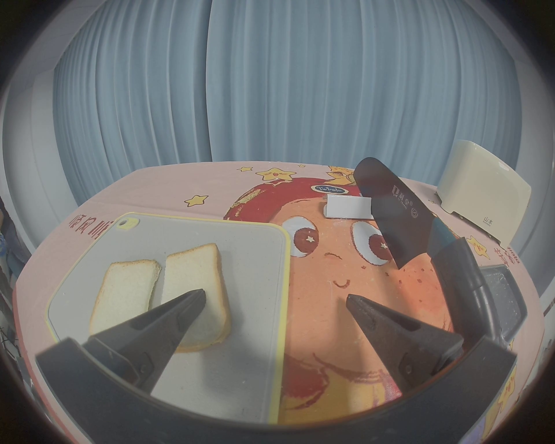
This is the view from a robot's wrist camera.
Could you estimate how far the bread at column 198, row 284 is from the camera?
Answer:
3.6 in
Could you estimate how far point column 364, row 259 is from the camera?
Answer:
5.0 in
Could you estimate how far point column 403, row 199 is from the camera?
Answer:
4.2 in
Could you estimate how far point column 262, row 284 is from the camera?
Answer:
4.1 in
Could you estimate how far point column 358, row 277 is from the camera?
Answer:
4.4 in
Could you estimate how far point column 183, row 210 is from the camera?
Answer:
7.4 in
